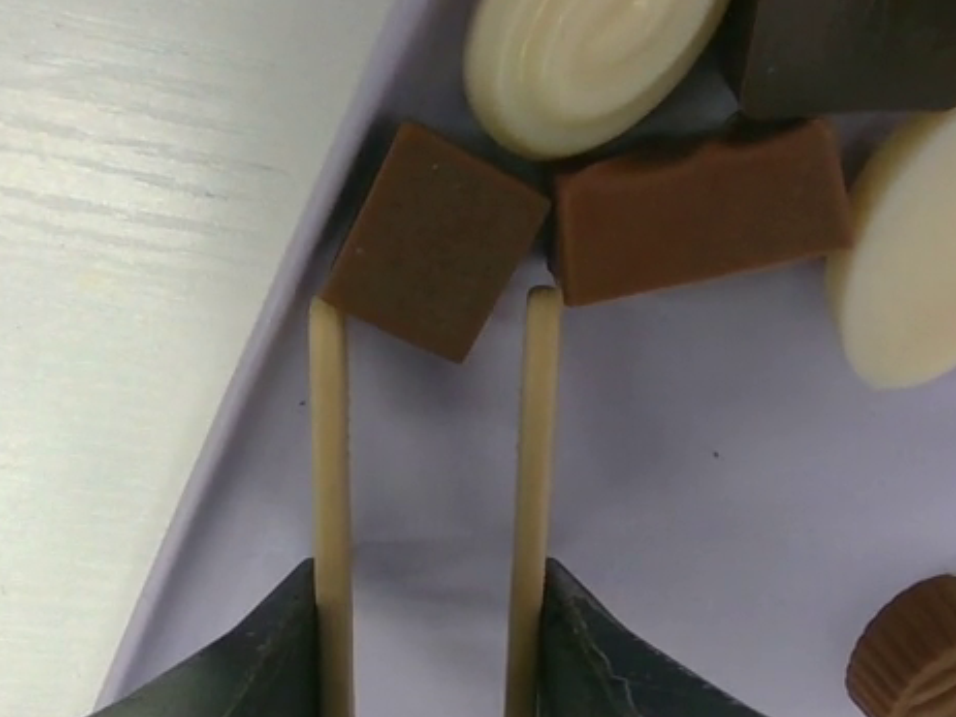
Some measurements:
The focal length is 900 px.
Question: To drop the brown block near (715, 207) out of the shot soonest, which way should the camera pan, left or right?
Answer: left

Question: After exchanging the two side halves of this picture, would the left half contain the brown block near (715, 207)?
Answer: yes

